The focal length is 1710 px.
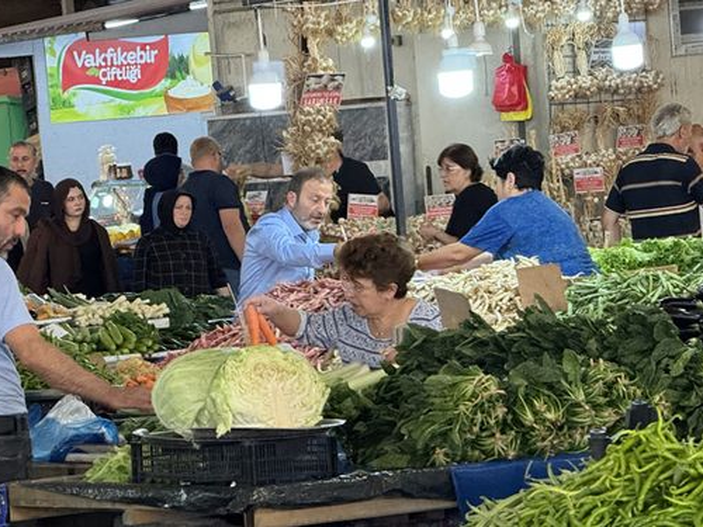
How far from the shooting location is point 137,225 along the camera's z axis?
16595 mm

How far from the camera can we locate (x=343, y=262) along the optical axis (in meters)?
6.90

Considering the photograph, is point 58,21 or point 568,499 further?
point 58,21

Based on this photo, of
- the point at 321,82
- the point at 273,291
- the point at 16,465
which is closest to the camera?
the point at 16,465

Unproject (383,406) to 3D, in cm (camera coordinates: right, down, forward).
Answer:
(11, 48, 573)

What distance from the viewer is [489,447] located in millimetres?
5308

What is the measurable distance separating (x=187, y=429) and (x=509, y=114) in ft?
35.3

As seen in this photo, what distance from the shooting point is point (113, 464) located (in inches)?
227

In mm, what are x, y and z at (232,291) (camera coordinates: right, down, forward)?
(-871, 206, 12600)

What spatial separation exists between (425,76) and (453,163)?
5048 millimetres

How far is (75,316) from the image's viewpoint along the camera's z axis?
10.5 metres

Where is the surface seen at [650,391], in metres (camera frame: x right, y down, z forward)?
(0.96, 0.41, 5.48)

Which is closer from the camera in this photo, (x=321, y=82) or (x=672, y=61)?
(x=321, y=82)

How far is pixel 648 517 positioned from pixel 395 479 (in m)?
1.56

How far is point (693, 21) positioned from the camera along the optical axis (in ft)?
51.3

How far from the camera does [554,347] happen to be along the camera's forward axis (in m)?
5.73

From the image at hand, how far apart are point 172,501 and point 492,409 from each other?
1.03 m

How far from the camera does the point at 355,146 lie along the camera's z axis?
1326cm

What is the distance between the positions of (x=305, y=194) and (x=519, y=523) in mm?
5750

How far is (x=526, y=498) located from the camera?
4129 millimetres

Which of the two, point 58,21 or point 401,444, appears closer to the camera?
point 401,444

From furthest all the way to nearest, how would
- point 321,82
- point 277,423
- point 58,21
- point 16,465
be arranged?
point 58,21
point 321,82
point 16,465
point 277,423

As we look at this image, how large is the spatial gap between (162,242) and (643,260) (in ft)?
11.5
